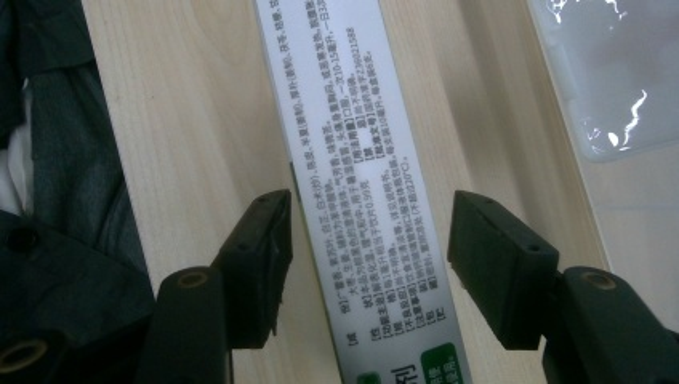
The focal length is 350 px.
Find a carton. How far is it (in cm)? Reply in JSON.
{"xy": [345, 96], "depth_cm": 7.5}
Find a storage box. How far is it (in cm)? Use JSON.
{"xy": [609, 79], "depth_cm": 11.5}
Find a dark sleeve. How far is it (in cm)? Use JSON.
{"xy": [72, 199], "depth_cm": 24.5}
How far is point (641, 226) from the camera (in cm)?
17.8
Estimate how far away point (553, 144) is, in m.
0.18
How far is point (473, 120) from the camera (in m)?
0.17
